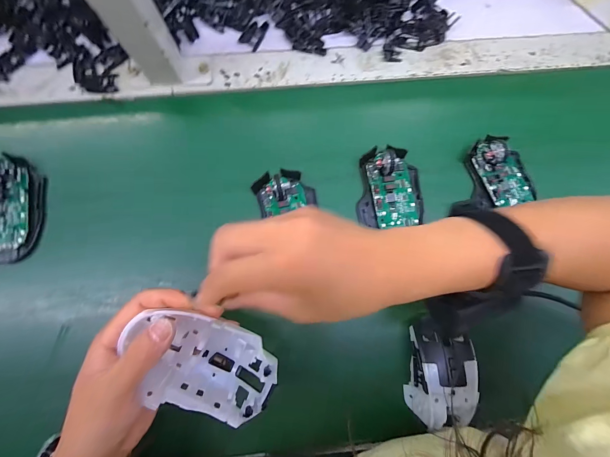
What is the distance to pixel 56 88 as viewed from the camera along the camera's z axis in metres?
0.326

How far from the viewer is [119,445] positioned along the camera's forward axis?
0.621ft

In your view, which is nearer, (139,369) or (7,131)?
(139,369)

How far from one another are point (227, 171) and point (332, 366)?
0.372 m

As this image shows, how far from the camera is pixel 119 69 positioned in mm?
331

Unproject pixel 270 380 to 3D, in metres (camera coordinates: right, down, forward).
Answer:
(-0.027, 0.116, 0.208)

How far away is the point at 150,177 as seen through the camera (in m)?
0.408

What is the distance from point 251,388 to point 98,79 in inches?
15.14

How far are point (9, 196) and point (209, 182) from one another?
0.831 ft

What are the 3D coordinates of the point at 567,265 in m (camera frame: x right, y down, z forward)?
(0.165, 0.023, 0.171)

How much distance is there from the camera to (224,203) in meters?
0.530

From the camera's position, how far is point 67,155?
30.8 centimetres

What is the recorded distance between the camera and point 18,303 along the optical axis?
0.285m

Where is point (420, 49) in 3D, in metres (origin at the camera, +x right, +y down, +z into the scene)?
(0.148, -0.228, 0.348)

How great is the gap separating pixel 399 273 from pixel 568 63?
16.42 inches

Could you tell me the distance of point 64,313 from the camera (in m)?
0.282

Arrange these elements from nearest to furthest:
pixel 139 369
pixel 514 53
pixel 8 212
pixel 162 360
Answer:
pixel 139 369
pixel 162 360
pixel 8 212
pixel 514 53

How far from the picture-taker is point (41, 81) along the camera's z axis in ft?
1.069

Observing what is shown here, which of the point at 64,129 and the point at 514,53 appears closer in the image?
the point at 64,129

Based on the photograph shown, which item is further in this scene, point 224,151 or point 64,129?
point 224,151

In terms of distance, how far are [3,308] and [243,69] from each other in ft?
1.235

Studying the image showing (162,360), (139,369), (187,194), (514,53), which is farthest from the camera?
(187,194)

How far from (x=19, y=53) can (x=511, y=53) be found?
61.2 cm
